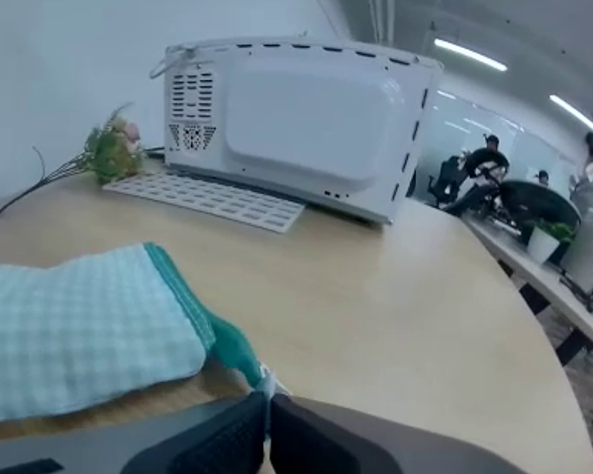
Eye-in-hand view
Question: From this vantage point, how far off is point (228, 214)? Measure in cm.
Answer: Roughly 32.0 cm.

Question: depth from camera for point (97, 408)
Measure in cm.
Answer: Roughly 7.6 cm.

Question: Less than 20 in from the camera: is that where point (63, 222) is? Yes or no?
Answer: Yes.

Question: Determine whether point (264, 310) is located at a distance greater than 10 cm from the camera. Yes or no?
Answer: Yes.

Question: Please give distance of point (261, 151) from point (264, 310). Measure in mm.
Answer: Roughly 262 mm.

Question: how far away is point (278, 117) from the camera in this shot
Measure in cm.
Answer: Roughly 32.9 cm.

